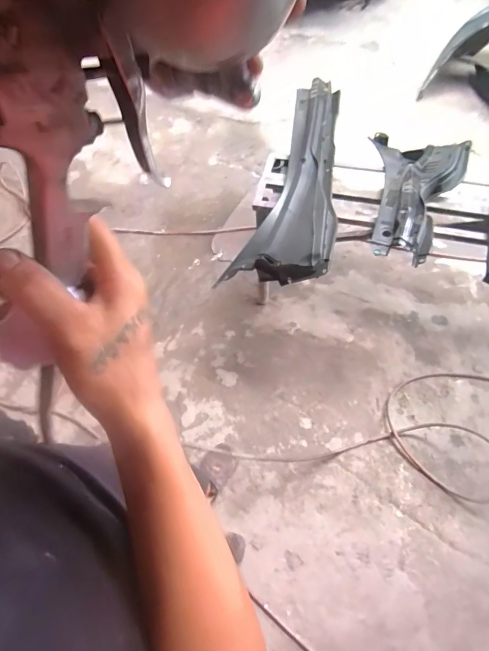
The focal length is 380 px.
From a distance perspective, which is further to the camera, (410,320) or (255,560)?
(410,320)

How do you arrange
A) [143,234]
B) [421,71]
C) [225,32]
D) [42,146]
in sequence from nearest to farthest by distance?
[225,32], [42,146], [143,234], [421,71]

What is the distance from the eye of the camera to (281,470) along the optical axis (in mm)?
1331

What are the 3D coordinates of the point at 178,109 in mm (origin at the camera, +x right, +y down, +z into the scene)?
(-383, -1253, 2184)

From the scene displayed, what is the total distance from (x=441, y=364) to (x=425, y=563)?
26.99 inches

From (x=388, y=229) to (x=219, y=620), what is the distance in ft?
3.56

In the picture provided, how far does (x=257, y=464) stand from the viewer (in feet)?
4.44

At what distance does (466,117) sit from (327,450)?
1.82 meters

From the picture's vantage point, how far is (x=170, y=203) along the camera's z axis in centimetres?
188.4

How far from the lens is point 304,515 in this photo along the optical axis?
4.084ft

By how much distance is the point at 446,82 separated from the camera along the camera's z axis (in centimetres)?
198.4

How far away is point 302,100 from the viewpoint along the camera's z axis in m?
1.39

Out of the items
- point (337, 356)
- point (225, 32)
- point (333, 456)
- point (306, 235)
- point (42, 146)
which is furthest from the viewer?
point (337, 356)

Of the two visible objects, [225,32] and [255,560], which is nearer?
[225,32]

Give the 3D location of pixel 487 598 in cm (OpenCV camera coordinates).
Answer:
(71.1, 80.0, 110.0)

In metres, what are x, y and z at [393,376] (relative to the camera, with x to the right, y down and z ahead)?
(0.571, 0.195, 1.444)

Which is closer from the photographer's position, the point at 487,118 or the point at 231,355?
the point at 231,355

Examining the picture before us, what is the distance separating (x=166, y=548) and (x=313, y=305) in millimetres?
1412

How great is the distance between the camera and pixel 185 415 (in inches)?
55.80

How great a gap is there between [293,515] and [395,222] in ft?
3.25

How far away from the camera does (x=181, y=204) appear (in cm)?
189.3

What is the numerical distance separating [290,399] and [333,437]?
0.21m

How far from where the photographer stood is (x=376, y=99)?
2.04 m
